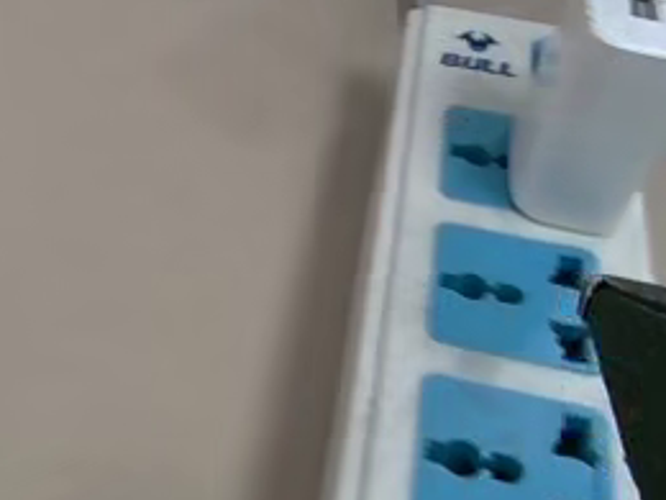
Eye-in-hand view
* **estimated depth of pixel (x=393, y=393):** 190 millimetres
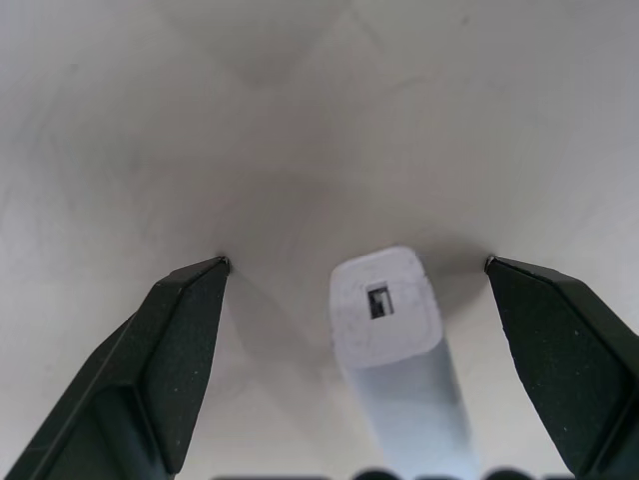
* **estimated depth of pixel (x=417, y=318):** 79 millimetres
